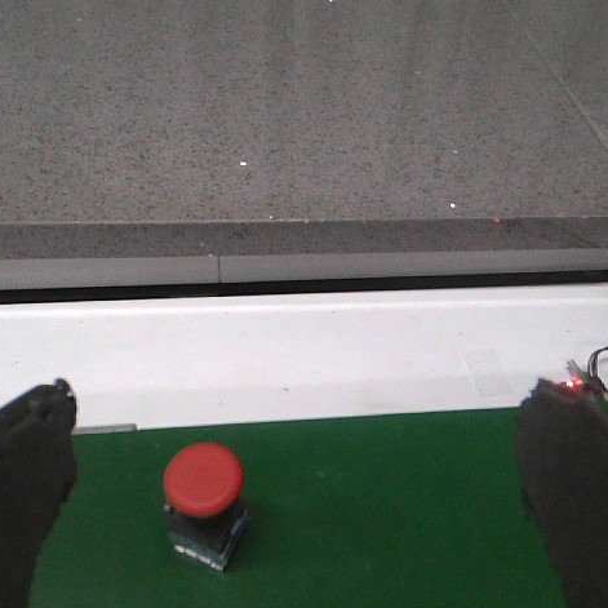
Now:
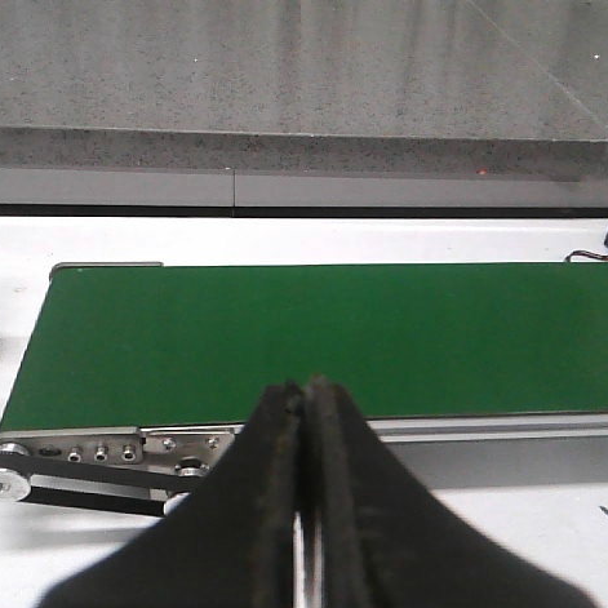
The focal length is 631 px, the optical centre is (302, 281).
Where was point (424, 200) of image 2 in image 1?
[432, 272]
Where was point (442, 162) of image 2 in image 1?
[454, 241]
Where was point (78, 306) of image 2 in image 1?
hidden
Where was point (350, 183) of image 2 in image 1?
[350, 260]
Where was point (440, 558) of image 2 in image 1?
on the gripper
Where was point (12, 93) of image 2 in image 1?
out of view
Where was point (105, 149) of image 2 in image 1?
[68, 242]
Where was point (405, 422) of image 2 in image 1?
out of view
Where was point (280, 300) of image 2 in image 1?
[271, 479]
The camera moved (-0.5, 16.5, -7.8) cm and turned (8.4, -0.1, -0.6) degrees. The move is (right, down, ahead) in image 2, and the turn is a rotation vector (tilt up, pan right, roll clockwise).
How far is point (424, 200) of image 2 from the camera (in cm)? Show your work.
Match in image 1: (432, 272)
Lens distortion: small
Corrected for the turn = (432, 272) rotated by (-8.4, 0.1, 0.6) degrees = (434, 366)
Disparity in y = 366 - 200 = 166 px
Pixels from centre = 366 - 281 = 85 px
Depth = (focal length * move down - pixels from centre * move ahead) / disparity = (631 * 16.5 - 85 * (-7.8)) / 166 = (10411.5 - (-663)) / 166 = 11074.5 / 166 = 66.7 cm
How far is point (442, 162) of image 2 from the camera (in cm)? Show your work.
Match in image 1: (454, 241)
Lens distortion: small
Corrected for the turn = (454, 241) rotated by (-8.4, 0.1, 0.6) degrees = (455, 335)
Disparity in y = 335 - 162 = 173 px
Pixels from centre = 335 - 281 = 54 px
Depth = (focal length * move down - pixels from centre * move ahead) / disparity = (631 * 16.5 - 54 * (-7.8)) / 173 = (10411.5 - (-421.2)) / 173 = 10832.7 / 173 = 62.6 cm
